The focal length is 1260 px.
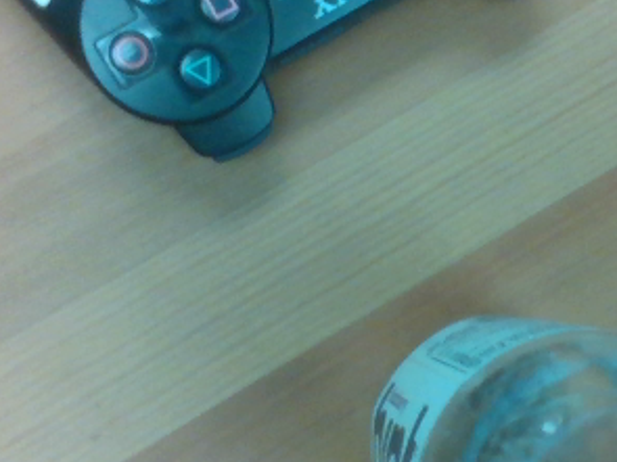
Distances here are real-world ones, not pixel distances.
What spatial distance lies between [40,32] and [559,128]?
0.141 meters

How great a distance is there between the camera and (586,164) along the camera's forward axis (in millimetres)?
349

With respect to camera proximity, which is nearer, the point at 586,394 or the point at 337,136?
the point at 586,394

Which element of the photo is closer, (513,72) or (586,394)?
(586,394)

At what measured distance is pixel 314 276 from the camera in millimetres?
341

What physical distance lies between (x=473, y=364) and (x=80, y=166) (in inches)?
5.46

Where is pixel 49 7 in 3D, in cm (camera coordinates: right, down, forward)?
(-6.0, -5.2, 30.7)

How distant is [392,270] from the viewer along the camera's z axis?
0.343 meters

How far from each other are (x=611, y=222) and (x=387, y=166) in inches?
2.55

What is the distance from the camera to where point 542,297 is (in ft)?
1.132

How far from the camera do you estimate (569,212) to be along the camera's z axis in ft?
1.141

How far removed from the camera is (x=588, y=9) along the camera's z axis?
352 mm

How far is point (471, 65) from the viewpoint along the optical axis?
0.349 metres

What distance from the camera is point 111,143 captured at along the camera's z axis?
341 mm

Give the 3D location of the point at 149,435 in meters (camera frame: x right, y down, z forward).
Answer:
(-0.041, 0.054, 0.334)

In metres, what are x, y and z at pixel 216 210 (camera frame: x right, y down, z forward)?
(-0.024, -0.006, 0.341)

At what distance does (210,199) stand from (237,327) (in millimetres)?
35

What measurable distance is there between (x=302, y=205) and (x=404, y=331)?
1.73 inches

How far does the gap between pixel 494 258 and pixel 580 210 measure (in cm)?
2.8

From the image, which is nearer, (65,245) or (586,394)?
(586,394)

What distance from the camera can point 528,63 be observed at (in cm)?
35.0
